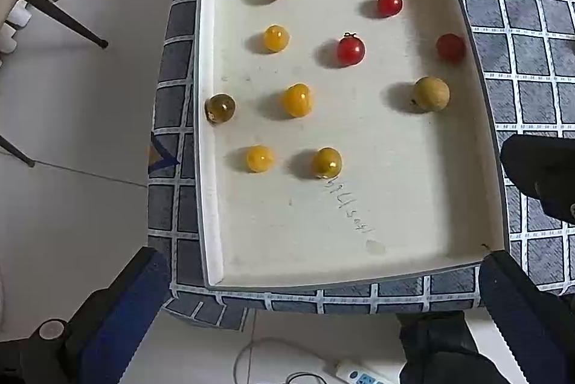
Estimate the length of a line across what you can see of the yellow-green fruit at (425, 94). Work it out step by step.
Physical size: about 2.7 cm
Edges: (412, 94), (449, 94)
Apparent size = 449 - 412 = 37 px
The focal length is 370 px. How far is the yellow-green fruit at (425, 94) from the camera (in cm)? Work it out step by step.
Depth = focal length * physical size / apparent size = 370 * 2.7 / 37 = 27.0 cm
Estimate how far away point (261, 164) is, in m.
0.27
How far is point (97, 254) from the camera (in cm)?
84.9
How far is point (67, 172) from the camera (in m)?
0.91
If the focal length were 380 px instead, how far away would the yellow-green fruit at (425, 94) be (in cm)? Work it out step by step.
Depth = focal length * physical size / apparent size = 380 * 2.7 / 37 = 27.7 cm
